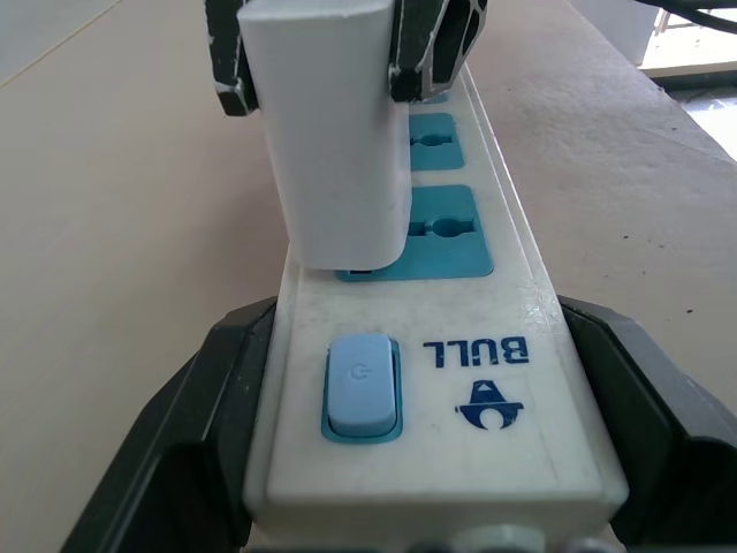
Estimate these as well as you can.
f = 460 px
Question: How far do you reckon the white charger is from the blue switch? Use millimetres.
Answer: 41 mm

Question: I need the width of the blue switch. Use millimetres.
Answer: 11 mm

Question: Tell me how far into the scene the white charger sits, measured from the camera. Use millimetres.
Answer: 66 mm

